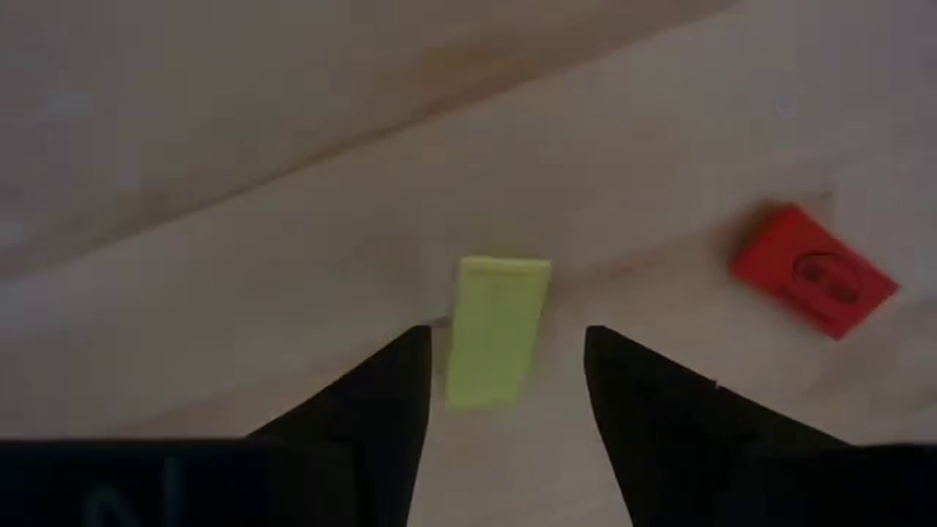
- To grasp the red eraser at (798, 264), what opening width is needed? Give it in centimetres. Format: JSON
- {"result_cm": 2.0}
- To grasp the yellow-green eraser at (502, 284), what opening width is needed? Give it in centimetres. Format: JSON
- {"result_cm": 2.2}
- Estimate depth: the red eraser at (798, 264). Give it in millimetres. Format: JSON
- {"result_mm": 122}
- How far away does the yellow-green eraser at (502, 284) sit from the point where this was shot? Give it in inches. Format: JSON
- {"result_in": 4.6}
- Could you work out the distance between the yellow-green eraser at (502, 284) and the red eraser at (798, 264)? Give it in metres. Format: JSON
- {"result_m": 0.078}
